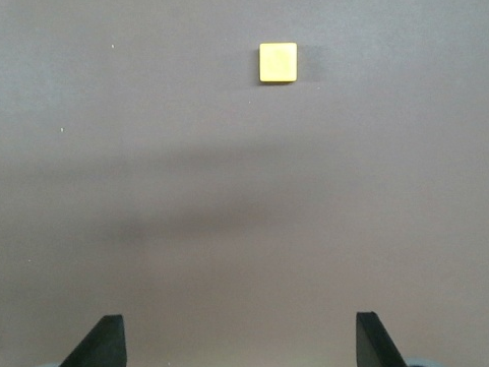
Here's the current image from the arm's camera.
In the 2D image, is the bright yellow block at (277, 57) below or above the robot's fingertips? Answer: Above
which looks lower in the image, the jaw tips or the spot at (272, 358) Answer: The spot at (272, 358)
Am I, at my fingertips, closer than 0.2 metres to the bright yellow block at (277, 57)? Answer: No
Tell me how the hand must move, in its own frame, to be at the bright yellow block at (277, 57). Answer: Right 0.028 metres, up 0.177 metres, forward 0.395 metres
